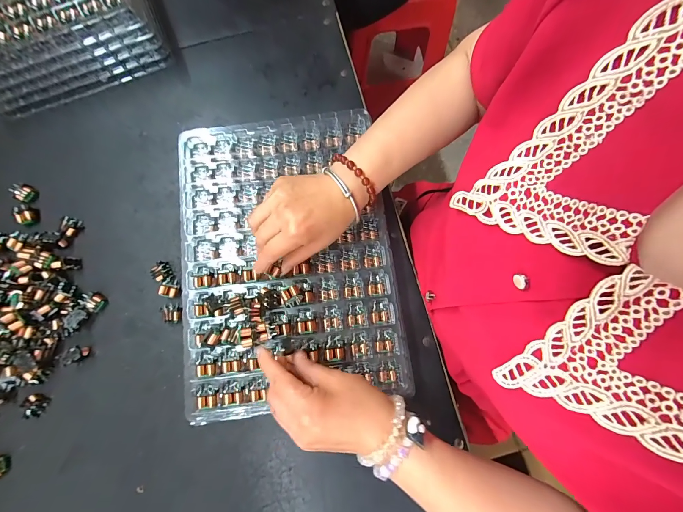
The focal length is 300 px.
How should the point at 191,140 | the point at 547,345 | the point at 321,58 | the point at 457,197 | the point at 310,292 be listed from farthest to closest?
the point at 321,58, the point at 191,140, the point at 310,292, the point at 457,197, the point at 547,345

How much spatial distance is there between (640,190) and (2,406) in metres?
0.601

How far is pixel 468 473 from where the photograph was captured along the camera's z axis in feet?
0.759

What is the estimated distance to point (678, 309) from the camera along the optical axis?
5.31 inches

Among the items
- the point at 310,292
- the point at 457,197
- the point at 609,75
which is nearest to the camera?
the point at 609,75

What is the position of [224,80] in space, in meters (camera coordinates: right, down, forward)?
(-0.164, -0.246, 0.419)

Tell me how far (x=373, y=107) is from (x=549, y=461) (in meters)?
0.970

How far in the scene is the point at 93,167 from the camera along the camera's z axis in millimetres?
402

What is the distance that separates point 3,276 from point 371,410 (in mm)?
454

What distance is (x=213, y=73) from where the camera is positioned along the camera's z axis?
42.0 cm

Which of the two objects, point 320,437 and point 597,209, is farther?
point 320,437

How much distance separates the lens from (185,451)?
32.9 cm

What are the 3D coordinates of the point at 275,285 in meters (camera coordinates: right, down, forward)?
(-0.075, 0.033, 0.340)

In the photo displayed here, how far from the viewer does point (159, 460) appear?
12.98 inches

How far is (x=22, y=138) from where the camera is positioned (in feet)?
1.348

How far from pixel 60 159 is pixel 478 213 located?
20.56 inches

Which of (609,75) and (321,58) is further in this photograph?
(321,58)

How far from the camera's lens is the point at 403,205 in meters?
0.518

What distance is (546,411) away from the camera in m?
0.180

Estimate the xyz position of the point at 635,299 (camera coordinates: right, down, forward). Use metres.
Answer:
(0.145, 0.022, 0.147)

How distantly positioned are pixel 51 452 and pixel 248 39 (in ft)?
1.877

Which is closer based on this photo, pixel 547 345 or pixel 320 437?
pixel 547 345

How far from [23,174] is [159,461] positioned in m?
0.405
